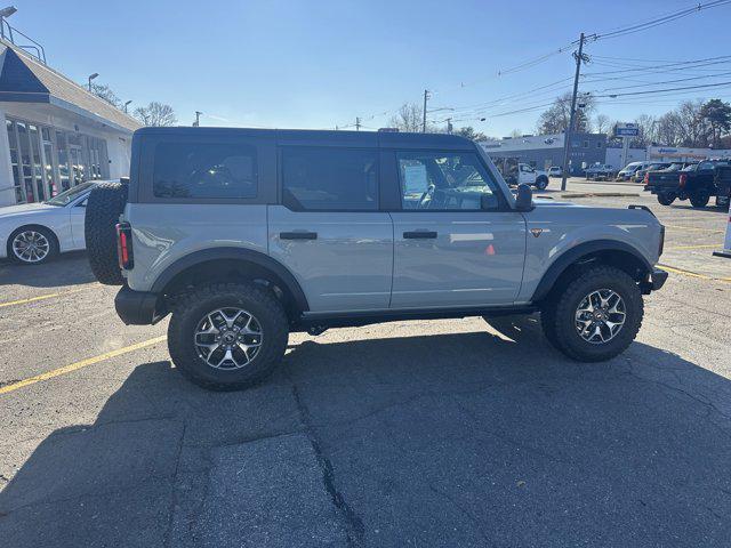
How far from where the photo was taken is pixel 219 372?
12.2ft

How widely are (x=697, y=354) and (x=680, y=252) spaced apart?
6.49 m

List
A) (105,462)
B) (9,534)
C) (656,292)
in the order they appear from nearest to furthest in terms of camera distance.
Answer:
1. (9,534)
2. (105,462)
3. (656,292)

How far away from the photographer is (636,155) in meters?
79.0

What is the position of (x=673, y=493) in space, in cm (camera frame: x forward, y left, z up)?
(261, -169, -121)

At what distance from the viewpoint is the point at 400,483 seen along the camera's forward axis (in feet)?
8.81

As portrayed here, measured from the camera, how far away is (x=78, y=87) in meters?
22.1

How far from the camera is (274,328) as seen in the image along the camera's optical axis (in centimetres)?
374

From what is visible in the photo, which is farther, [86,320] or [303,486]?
[86,320]

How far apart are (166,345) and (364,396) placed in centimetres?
225

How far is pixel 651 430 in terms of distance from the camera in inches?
127

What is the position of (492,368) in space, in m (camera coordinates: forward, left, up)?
(4.26, -1.14, -0.84)

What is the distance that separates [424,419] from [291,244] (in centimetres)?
164

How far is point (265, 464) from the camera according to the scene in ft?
9.36

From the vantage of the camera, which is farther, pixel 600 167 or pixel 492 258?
pixel 600 167

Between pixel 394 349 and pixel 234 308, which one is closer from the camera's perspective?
pixel 234 308

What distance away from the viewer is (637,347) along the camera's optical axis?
4.78 meters

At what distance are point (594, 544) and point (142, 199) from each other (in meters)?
3.55

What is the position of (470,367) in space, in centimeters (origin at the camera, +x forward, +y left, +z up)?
(429, -94, -84)

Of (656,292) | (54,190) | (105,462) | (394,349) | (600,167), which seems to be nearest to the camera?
(105,462)

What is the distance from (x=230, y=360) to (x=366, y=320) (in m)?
1.15

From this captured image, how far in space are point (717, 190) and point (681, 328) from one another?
16.4 m

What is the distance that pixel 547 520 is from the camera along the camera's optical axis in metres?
2.41
